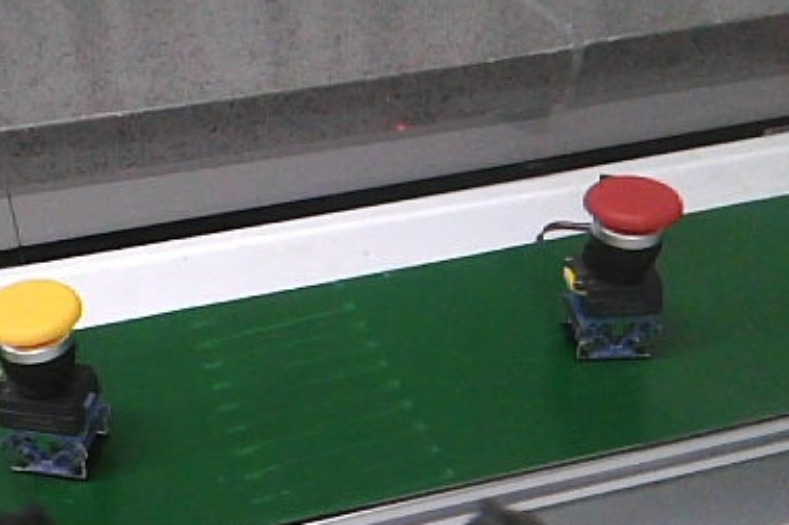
Do you know how wide the red button located at <633, 203> is? 3.7 centimeters
